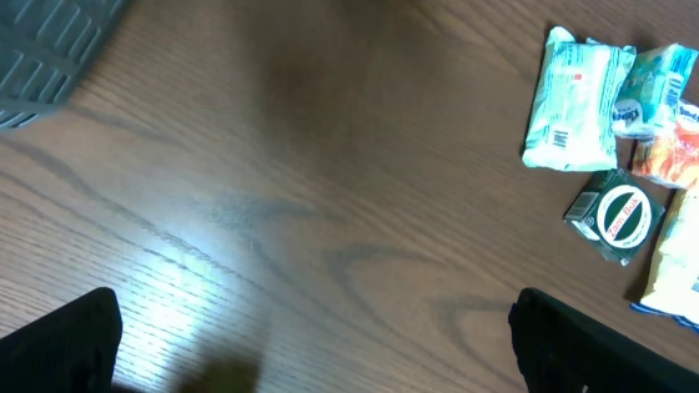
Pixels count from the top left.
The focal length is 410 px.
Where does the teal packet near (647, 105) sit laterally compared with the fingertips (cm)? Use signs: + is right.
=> +27.8
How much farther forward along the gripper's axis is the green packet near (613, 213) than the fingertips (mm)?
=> 231
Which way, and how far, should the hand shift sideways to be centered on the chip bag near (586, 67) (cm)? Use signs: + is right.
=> +23.0
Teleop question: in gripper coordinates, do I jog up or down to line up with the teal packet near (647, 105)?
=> down
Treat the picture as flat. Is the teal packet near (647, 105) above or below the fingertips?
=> above
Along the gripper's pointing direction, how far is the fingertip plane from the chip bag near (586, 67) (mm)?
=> 271
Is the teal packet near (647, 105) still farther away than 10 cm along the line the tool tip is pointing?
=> yep
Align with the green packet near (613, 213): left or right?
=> right
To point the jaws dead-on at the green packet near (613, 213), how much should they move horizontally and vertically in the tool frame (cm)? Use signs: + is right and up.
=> +26.6, -11.9
